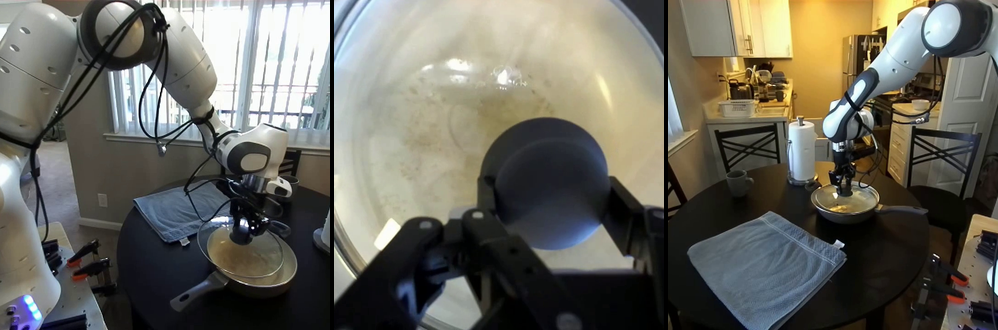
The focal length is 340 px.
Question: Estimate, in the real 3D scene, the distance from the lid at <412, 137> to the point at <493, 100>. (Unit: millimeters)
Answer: The vector from the lid at <412, 137> to the point at <493, 100> has a length of 69 millimeters.

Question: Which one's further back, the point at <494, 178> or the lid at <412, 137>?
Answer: Of the two, the point at <494, 178> and the lid at <412, 137>, the farther is the lid at <412, 137>.

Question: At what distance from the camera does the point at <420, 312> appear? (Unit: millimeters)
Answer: The point at <420, 312> is at a depth of 106 millimeters.

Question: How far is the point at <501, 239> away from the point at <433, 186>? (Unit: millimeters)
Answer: A string stretched from the point at <501, 239> to the point at <433, 186> would measure 177 millimeters.

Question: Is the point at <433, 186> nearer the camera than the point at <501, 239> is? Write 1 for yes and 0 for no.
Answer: 0

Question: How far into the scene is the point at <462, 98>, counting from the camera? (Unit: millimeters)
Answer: In this image, the depth of the point at <462, 98> is roughly 260 millimeters.

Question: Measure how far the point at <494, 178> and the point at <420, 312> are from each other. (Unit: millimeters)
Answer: In the real scene, the point at <494, 178> and the point at <420, 312> are separated by 69 millimeters, point to point.

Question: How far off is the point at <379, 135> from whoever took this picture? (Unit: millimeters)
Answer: The camera sees the point at <379, 135> at a depth of 258 millimeters.

